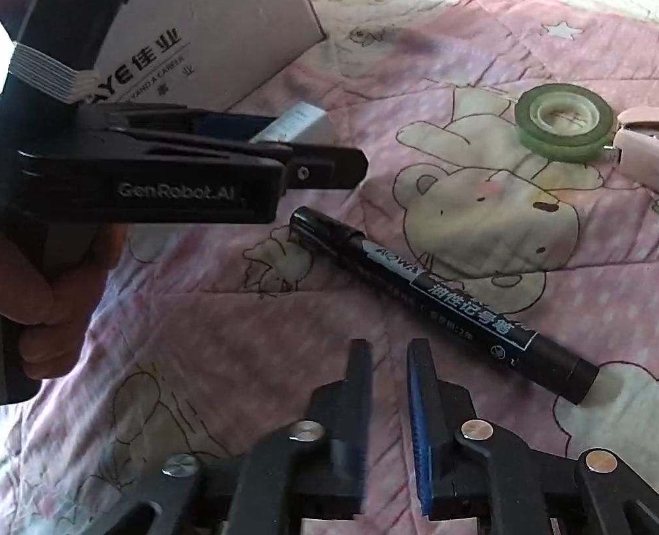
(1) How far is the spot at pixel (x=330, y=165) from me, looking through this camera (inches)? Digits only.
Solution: 6
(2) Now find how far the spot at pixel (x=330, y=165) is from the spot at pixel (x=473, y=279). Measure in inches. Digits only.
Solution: 3
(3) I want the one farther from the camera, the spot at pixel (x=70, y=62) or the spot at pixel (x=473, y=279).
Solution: spot at pixel (x=473, y=279)
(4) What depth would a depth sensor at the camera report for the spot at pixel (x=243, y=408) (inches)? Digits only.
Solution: 6
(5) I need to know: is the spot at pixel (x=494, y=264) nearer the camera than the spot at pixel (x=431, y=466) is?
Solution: No
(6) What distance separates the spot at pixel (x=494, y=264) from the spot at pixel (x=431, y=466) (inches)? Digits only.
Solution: 3
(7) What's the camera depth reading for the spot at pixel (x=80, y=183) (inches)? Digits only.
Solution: 4
